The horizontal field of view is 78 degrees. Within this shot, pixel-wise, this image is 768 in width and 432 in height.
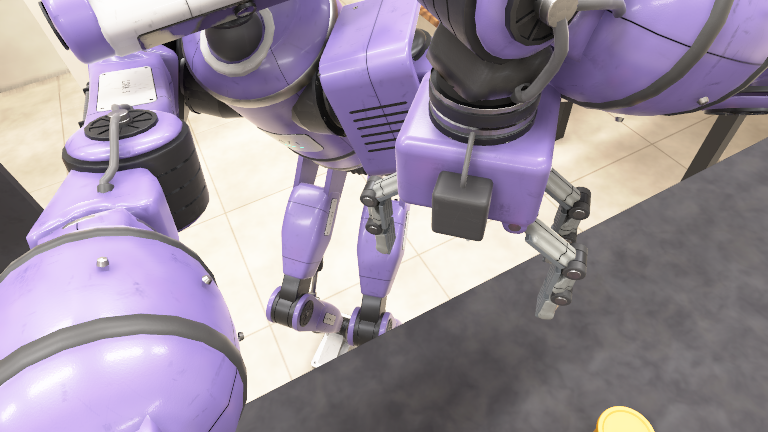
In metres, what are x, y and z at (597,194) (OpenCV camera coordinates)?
(0.876, -0.088, 1.951)

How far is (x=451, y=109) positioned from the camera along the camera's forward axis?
257 millimetres

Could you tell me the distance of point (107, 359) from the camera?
7.45 inches

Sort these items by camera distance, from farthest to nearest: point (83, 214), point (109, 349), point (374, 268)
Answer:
point (374, 268), point (83, 214), point (109, 349)

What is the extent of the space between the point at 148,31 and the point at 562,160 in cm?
192.7

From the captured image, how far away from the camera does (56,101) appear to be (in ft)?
8.708

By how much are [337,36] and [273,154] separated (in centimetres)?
174.8

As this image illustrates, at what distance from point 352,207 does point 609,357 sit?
1398mm

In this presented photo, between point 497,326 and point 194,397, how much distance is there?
60.5cm

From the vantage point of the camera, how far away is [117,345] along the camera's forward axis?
19.4 centimetres

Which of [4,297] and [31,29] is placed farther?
[31,29]

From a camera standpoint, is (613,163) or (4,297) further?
(613,163)

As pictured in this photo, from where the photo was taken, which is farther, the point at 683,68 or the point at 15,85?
the point at 15,85

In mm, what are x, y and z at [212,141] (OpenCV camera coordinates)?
(-843, -366, 2337)

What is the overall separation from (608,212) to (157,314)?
1.947 m

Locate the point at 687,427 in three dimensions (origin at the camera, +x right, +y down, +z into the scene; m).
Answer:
(0.403, 0.281, 0.632)

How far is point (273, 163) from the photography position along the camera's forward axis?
7.232 ft

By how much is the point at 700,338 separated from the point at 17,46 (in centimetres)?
335.5

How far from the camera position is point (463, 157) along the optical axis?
26.7cm

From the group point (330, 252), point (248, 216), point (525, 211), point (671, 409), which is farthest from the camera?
point (248, 216)

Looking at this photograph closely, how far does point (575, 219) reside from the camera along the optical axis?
1.166 feet

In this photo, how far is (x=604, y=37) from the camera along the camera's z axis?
0.239m

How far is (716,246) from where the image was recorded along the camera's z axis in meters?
0.810
